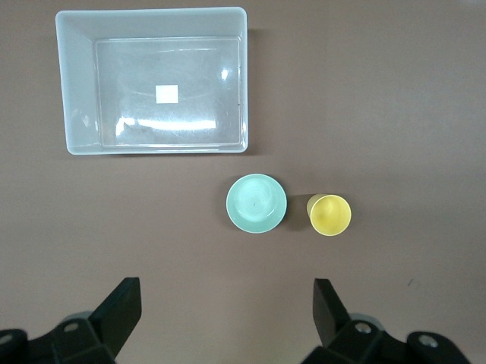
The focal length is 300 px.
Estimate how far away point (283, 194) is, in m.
0.592
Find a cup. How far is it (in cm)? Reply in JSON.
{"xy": [328, 210], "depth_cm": 59.7}
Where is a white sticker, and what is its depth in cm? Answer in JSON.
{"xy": [165, 92], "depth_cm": 60.0}
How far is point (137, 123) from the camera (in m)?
0.608
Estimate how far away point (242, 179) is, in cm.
59.7
